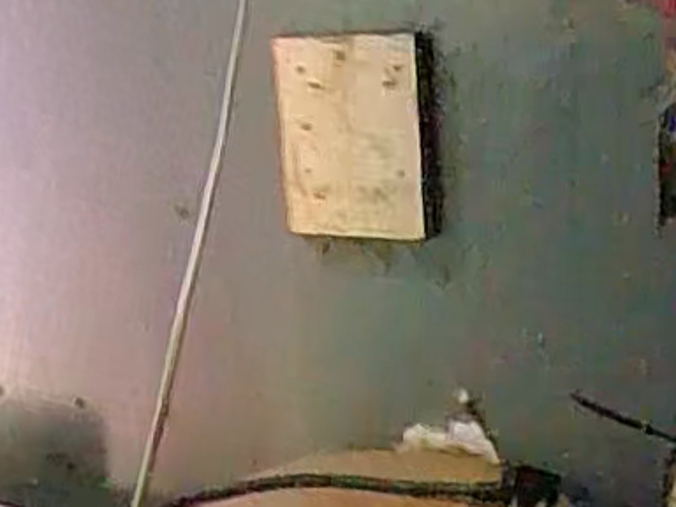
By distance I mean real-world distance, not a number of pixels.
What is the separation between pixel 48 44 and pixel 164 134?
0.447 ft

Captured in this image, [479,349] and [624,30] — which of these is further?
[479,349]

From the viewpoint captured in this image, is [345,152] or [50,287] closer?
[345,152]

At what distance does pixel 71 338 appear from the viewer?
105.8cm

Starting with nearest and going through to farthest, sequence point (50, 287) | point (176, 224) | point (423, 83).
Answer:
1. point (423, 83)
2. point (176, 224)
3. point (50, 287)

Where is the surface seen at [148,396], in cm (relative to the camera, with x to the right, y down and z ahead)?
(-18.0, 13.7, 103.7)

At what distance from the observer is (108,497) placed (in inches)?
41.67

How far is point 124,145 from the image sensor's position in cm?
96.3

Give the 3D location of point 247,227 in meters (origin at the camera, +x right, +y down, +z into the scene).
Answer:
(-0.067, -0.019, 0.805)

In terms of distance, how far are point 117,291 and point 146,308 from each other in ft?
0.111

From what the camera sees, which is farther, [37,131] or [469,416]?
[37,131]

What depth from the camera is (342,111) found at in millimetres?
718

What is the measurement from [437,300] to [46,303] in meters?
0.475

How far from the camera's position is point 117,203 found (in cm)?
99.0

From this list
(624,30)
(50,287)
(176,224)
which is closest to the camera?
(624,30)

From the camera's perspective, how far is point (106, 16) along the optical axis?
913mm

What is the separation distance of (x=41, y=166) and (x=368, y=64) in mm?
438

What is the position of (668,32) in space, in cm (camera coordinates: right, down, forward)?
(18.2, -12.2, 59.0)

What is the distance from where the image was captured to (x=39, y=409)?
1.078 metres

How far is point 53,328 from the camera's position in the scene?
1.063m

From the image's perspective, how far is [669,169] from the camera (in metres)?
0.567

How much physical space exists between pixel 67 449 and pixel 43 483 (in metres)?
0.044

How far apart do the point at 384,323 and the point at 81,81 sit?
378 millimetres
